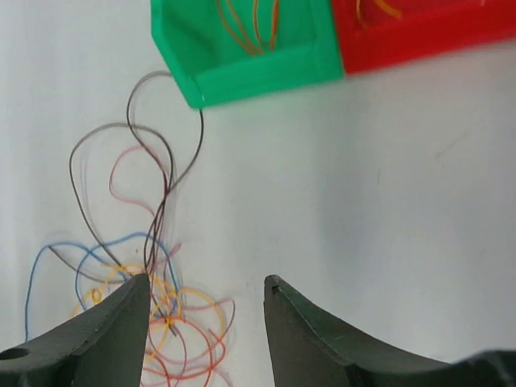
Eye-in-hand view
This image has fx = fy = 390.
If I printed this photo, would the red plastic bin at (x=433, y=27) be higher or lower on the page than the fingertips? higher
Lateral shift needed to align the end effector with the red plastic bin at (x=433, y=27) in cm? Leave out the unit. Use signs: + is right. 13.0
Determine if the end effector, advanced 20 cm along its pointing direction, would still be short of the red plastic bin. no
